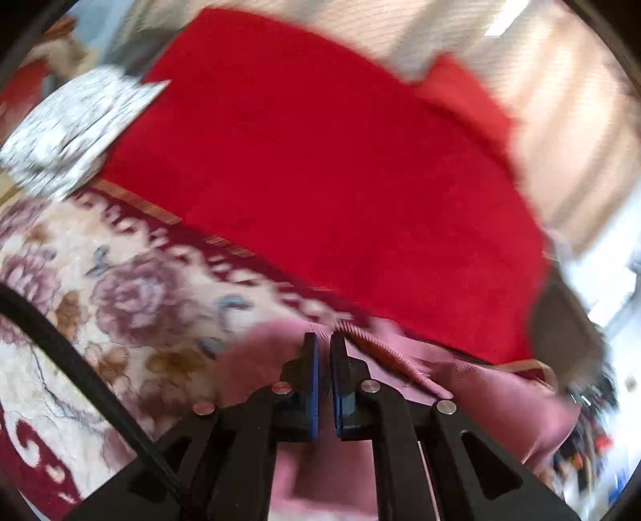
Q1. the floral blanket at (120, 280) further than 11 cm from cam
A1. yes

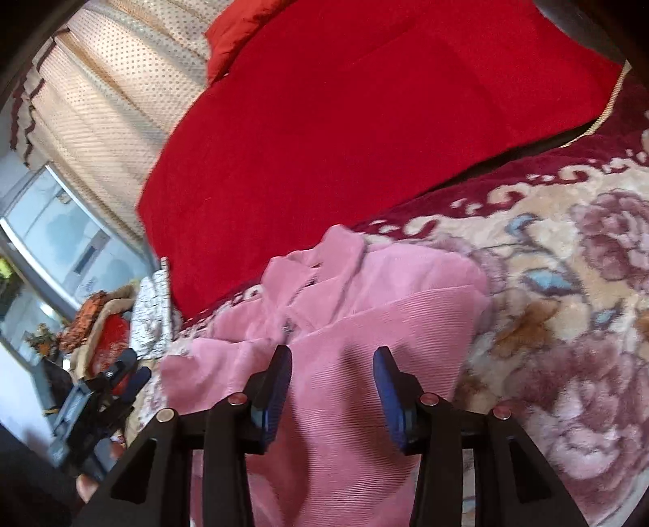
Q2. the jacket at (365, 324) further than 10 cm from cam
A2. yes

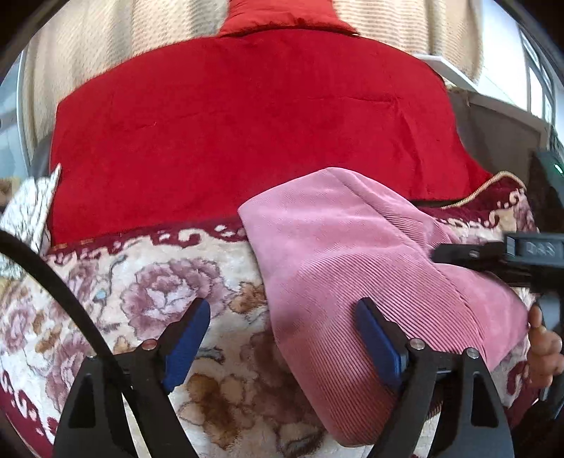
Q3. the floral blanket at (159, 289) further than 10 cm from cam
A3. yes

